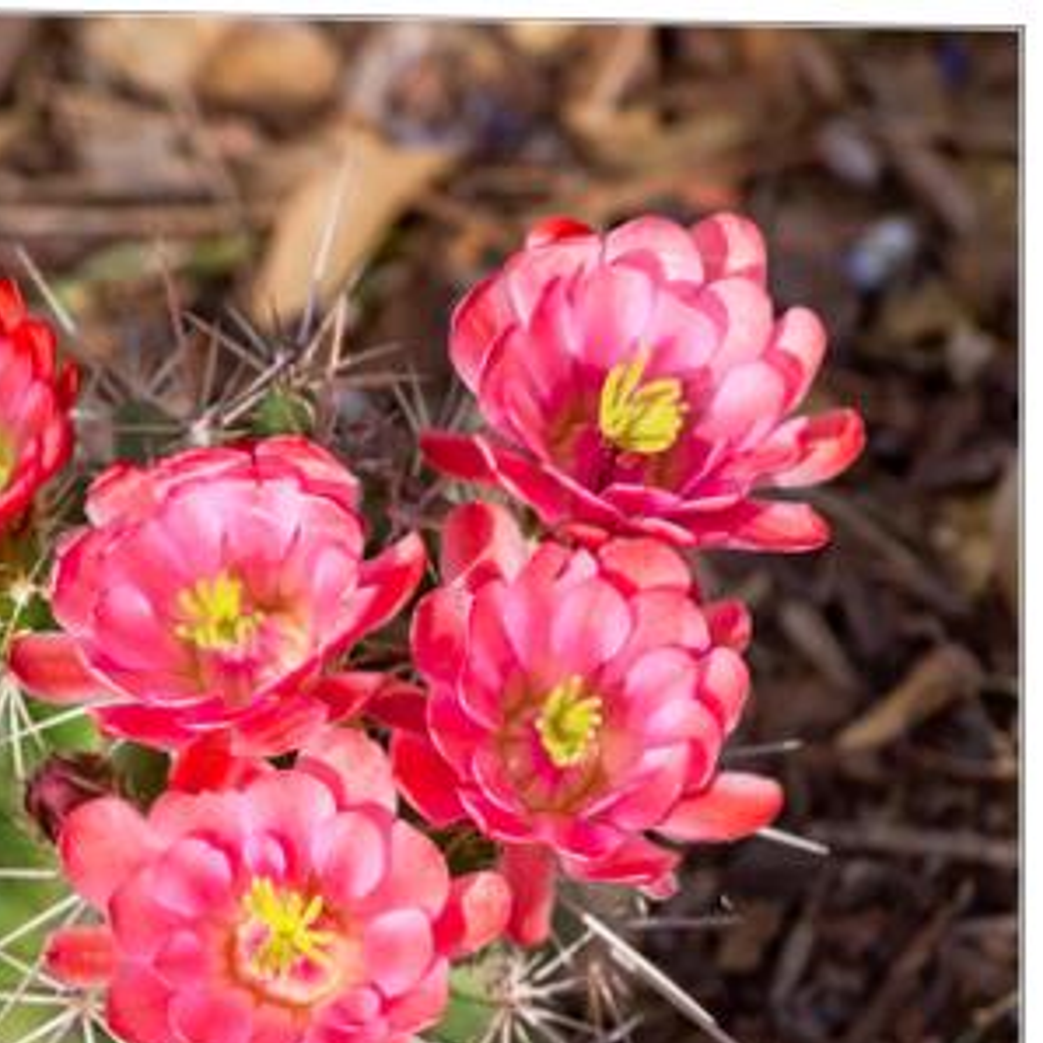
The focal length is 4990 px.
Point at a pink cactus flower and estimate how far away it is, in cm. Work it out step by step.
Location: (271, 939)
Opposite edges: (50, 943), (502, 929)
Size in the image = √((502 − 50)² + (943 − 929)²) = 452 px
Real size ≈ 6.5 cm
Depth = focal length × real size / size in the image = 4990 × 6.5 / 452 = 71.8 cm
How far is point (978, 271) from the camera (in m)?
1.022
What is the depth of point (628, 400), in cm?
73.4
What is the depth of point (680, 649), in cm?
72.3
